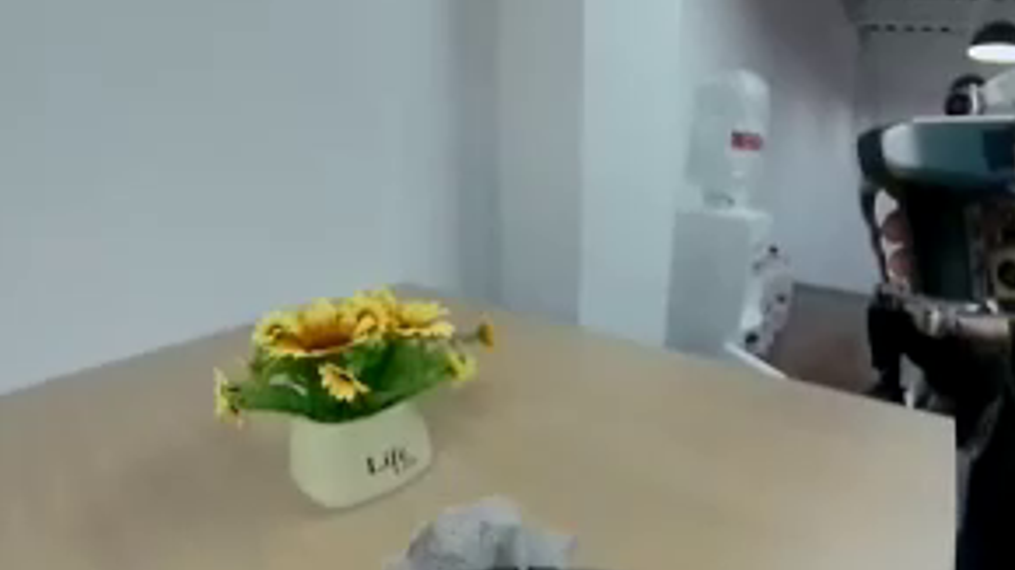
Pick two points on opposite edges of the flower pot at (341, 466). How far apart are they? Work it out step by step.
True size ≈ 12.2 cm
Edges: (290, 466), (429, 448)
Size in the image = √((429 - 290)² + (466 - 448)²) = 140 px
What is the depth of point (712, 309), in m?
1.708
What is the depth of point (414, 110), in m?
1.063
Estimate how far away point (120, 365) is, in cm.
71.1
